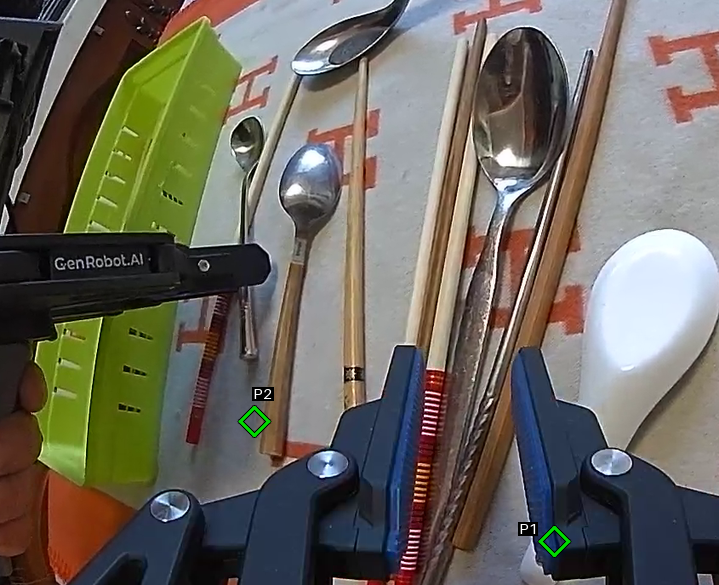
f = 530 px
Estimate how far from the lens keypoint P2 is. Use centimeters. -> 23.4 cm
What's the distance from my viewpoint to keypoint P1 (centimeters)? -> 6.8 cm
